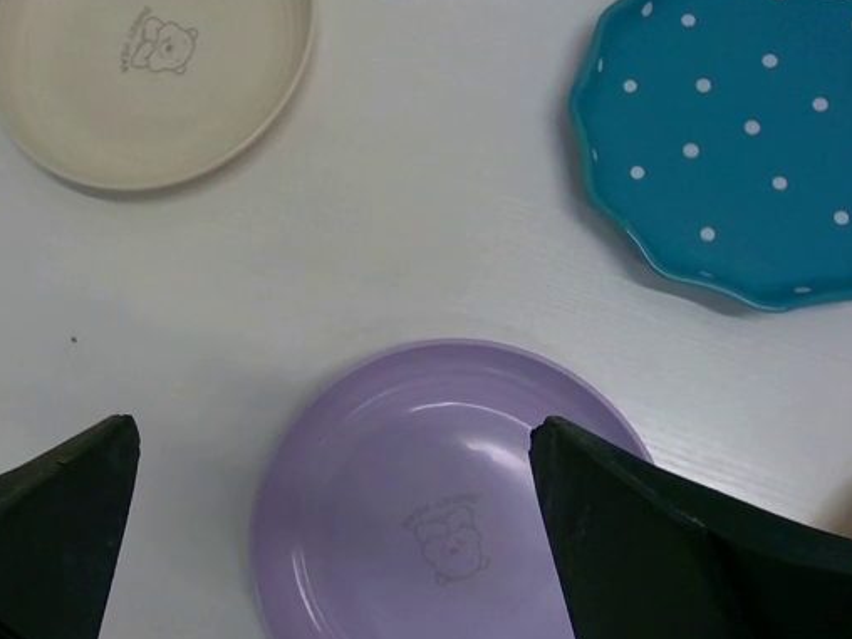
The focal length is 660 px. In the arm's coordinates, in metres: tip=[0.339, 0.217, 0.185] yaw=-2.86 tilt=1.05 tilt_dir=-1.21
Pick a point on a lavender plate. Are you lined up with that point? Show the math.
Lavender plate: pixel (411, 604)
Spot straight below the gripper: (391, 446)
Gap right in the image ≈ 0.008 m
Gap up in the image ≈ -0.077 m
Image right, in the arm's axes = (cos(yaw), sin(yaw)) = (cos(-2.86), sin(-2.86)) = (-0.961, -0.278)
Image up, in the arm's axes = (-sin(yaw), cos(yaw)) = (0.278, -0.961)
Move = gap right · image right + gap up · image up = 0.008 · (-0.961, -0.278) + (-0.077) · (0.278, -0.961) = (-0.029, 0.072) m
Goal = tip + move = (0.339, 0.217) + (-0.029, 0.072) = (0.310, 0.289) m
Distance to move = √((-0.029)² + 0.072²) = 0.078 m
Lined up (within 0.02 m)? 0.078 ≥ 0.02, so no
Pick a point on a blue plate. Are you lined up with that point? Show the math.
Blue plate: pixel (722, 96)
Spot straight below the gripper: (391, 446)
Gap right in the image ≈ 0.177 m
Gap up in the image ≈ 0.177 m
Image right, in the arm's axes = (cos(yaw), sin(yaw)) = (cos(-2.86), sin(-2.86)) = (-0.961, -0.278)
Image up, in the arm's axes = (-sin(yaw), cos(yaw)) = (0.278, -0.961)
Move = gap right · image right + gap up · image up = 0.177 · (-0.961, -0.278) + 0.177 · (0.278, -0.961) = (-0.121, -0.219) m
Goal = tip + move = (0.339, 0.217) + (-0.121, -0.219) = (0.218, -0.002) m
Distance to move = √((-0.121)² + (-0.219)²) = 0.250 m
Lined up (within 0.02 m)? 0.250 ≥ 0.02, so no
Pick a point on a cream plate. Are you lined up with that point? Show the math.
Cream plate: pixel (148, 46)
Spot straight below the gripper: (391, 446)
Gap right in the image ≈ -0.139 m
Gap up in the image ≈ 0.238 m
Image right, in the arm's axes = (cos(yaw), sin(yaw)) = (cos(-2.86), sin(-2.86)) = (-0.961, -0.278)
Image up, in the arm's axes = (-sin(yaw), cos(yaw)) = (0.278, -0.961)
Move = gap right · image right + gap up · image up = -0.139 · (-0.961, -0.278) + 0.238 · (0.278, -0.961) = (0.200, -0.190) m
Goal = tip + move = (0.339, 0.217) + (0.200, -0.190) = (0.539, 0.027) m
Distance to move = √(0.200² + (-0.190)²) = 0.276 m
Lined up (within 0.02 m)? 0.276 ≥ 0.02, so no
